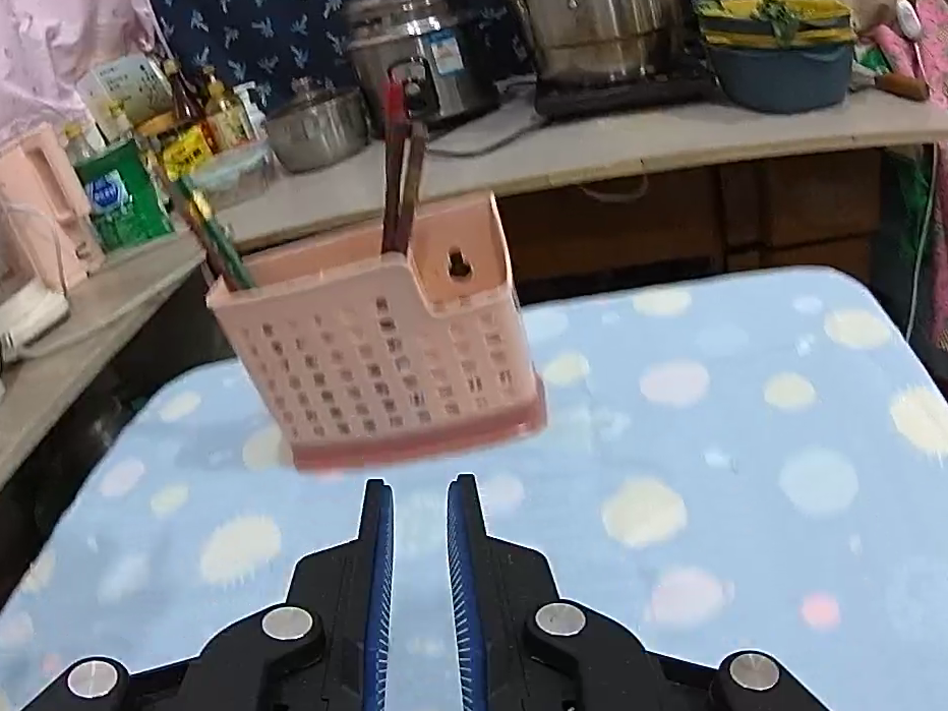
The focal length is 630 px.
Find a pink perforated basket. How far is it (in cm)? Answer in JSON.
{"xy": [375, 356], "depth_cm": 38.3}
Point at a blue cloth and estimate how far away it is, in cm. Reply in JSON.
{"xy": [251, 7], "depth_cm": 122.9}
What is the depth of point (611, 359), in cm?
44.5
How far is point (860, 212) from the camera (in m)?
0.750
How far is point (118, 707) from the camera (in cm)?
6.0
